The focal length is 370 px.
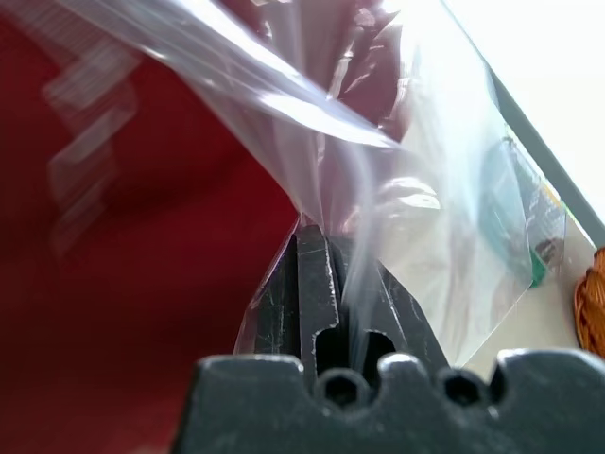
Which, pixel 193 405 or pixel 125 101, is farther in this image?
pixel 125 101

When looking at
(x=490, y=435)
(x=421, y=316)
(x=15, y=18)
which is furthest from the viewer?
(x=15, y=18)

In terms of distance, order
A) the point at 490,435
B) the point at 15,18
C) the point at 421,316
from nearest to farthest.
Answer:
the point at 490,435 < the point at 421,316 < the point at 15,18

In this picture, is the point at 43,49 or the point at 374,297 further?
the point at 43,49

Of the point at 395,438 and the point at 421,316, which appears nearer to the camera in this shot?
the point at 395,438

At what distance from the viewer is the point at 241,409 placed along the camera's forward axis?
4.7 cm

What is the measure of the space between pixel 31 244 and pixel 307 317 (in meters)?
0.117

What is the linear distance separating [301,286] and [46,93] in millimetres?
123

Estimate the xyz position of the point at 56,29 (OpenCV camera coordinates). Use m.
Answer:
(-0.083, -0.068, 0.127)

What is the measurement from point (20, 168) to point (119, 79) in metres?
0.047

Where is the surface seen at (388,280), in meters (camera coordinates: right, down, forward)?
(0.018, 0.011, 0.076)

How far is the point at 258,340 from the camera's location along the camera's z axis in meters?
0.062

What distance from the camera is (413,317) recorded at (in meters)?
0.068

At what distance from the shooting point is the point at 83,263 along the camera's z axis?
0.452ft

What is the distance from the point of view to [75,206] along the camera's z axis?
5.47 inches

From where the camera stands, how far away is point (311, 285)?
71 mm

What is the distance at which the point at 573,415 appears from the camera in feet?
0.142

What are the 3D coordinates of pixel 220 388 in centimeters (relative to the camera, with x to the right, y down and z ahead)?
(-1.0, 2.1, 4.9)

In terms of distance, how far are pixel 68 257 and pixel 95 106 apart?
5.7cm

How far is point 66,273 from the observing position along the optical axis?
13.5 cm

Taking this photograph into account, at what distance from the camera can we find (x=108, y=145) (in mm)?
141
